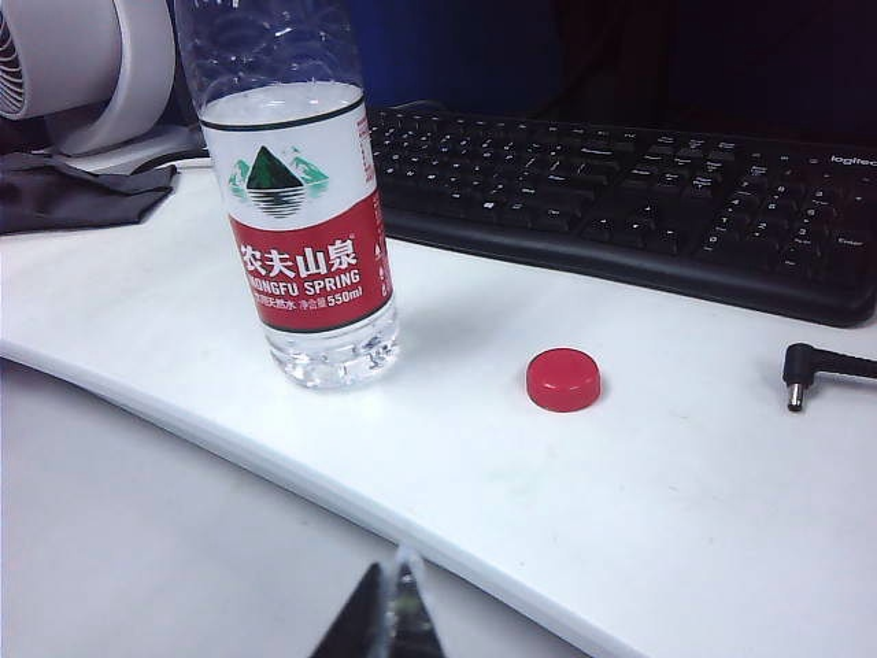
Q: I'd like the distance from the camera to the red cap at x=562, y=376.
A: 26.7 cm.
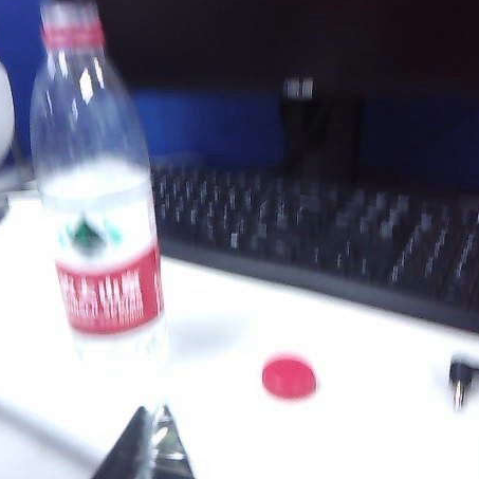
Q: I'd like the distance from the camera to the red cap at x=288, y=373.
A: 28.2 cm.
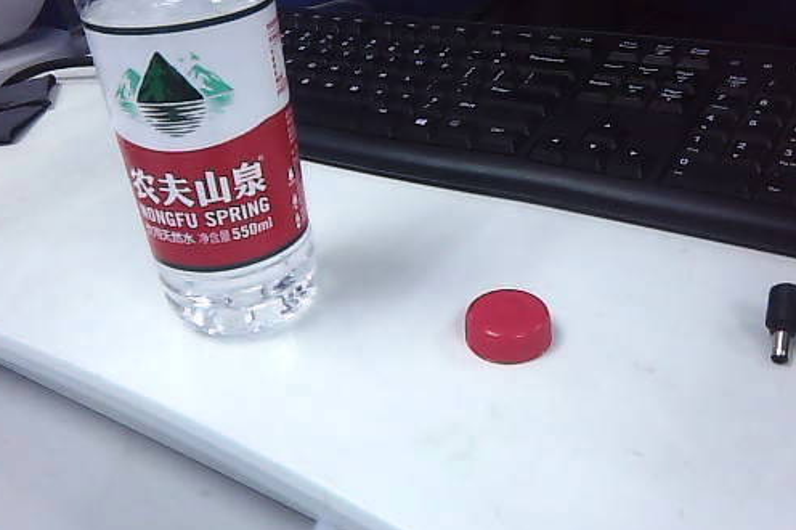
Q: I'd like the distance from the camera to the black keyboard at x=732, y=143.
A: 33.1 cm.
